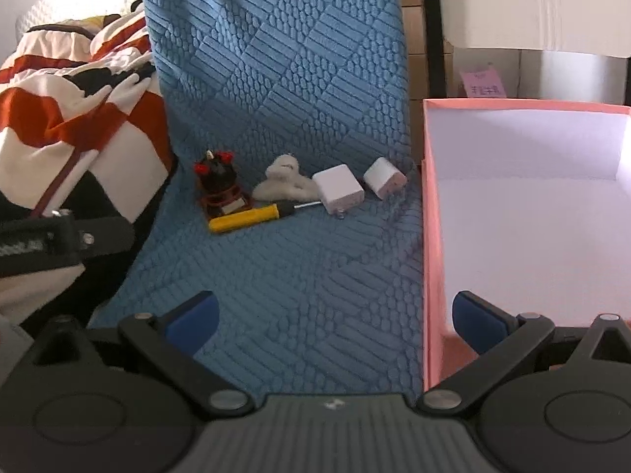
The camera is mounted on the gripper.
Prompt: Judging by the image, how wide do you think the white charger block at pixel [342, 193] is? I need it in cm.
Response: ~5.3 cm.

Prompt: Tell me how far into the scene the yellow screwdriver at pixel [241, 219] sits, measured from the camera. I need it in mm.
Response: ~457 mm.

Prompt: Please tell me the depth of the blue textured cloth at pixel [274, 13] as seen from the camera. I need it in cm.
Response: ~40.9 cm.

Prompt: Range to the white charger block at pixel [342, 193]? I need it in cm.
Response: ~45.4 cm.

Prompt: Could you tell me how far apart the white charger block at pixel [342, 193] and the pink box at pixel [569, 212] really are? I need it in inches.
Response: ~11.5 in.

